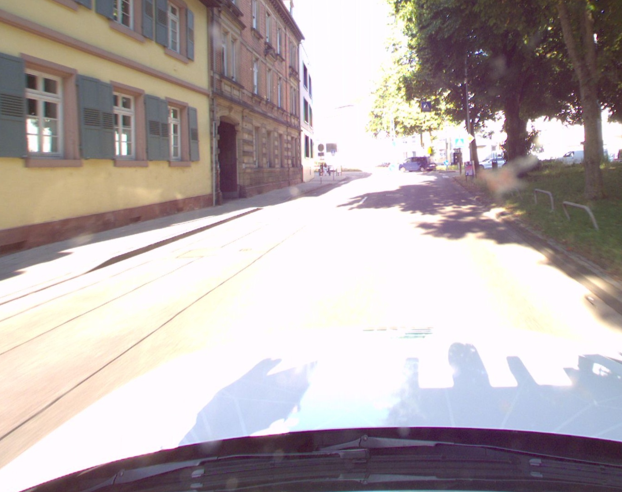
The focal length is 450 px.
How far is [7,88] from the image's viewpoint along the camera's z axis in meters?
9.04

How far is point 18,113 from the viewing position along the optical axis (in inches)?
366

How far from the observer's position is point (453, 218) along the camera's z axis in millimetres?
11230

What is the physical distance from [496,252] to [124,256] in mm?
6816

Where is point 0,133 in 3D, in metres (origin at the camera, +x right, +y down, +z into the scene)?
(-5.52, -2.09, 8.97)

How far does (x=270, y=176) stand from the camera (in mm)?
26287

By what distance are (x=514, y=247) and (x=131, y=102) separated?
11.1 metres

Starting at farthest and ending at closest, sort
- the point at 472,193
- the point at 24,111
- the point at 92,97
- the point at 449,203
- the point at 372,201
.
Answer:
1. the point at 472,193
2. the point at 372,201
3. the point at 449,203
4. the point at 92,97
5. the point at 24,111

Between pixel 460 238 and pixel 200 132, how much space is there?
1164 centimetres

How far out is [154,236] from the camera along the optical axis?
1075cm

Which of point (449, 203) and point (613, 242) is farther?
point (449, 203)

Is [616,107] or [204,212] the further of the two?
[616,107]

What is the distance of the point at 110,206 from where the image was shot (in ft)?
40.1

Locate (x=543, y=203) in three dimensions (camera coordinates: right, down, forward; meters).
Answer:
(6.17, -1.01, 11.00)

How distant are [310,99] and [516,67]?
2517 centimetres

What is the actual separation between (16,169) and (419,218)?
8.56 m

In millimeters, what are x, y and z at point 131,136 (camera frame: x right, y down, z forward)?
(-4946, -3095, 13292)

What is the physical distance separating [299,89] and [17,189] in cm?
2709

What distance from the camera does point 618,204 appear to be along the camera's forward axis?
894 cm

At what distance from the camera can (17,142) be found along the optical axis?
30.6 ft

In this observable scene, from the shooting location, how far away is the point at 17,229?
9558 mm

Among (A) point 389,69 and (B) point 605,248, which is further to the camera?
(A) point 389,69

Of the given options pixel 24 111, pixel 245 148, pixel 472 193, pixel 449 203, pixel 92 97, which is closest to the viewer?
pixel 24 111
